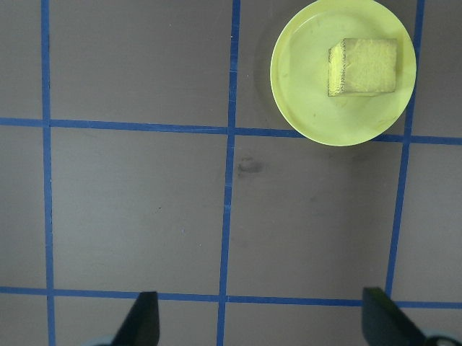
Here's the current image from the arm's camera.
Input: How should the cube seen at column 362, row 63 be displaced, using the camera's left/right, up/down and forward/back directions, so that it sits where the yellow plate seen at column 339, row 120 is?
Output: 0.007 meters to the left / 0.057 meters down / 0.060 meters forward
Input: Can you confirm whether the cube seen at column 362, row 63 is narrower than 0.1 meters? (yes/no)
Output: yes
